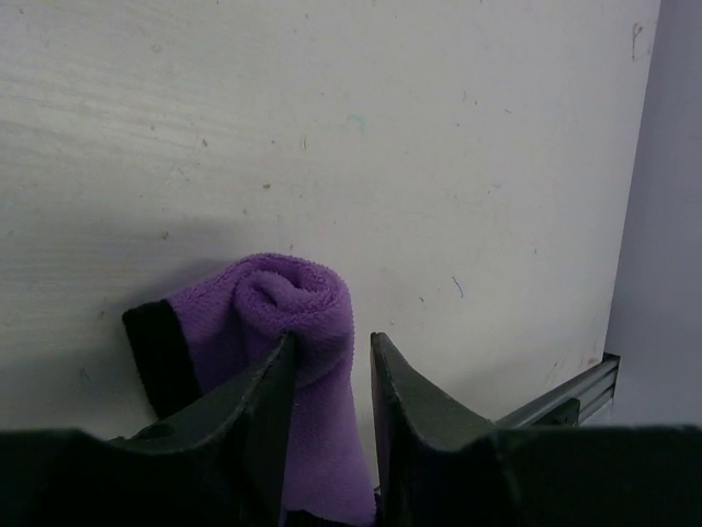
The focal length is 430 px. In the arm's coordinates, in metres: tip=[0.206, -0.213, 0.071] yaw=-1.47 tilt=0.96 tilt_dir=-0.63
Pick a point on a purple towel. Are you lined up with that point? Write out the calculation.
Purple towel: pixel (217, 324)
Where the gripper would land if lowered straight down: (334, 337)
Offset right in the image ≈ -0.026 m
Offset up in the image ≈ 0.003 m
Image right, in the arm's axes = (cos(yaw), sin(yaw)) = (cos(-1.47), sin(-1.47)) = (0.101, -0.995)
Image up, in the arm's axes = (-sin(yaw), cos(yaw)) = (0.995, 0.101)
Move = offset right × image right + offset up × image up = -0.026 × (0.101, -0.995) + 0.003 × (0.995, 0.101) = (0.000, 0.026) m
New position = tip + move = (0.206, -0.213) + (0.000, 0.026) = (0.206, -0.187) m
Length of the move = √(0.000² + 0.026²) = 0.026 m
Lined up (within 0.02 m)? 0.026 ≥ 0.02, so no
